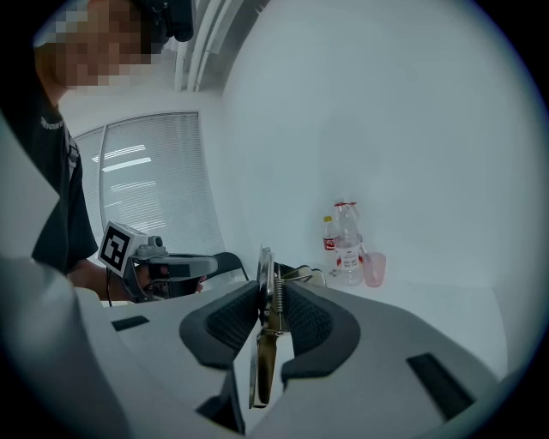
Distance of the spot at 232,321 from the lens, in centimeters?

About 6.4 centimeters.

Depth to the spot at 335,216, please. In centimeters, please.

About 45.5 centimeters.

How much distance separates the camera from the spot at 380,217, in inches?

About 12.9 inches.

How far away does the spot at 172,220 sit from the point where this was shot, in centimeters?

About 104.2 centimeters.

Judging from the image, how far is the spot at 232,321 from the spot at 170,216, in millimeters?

About 1354 millimeters.

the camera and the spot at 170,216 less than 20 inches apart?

No.

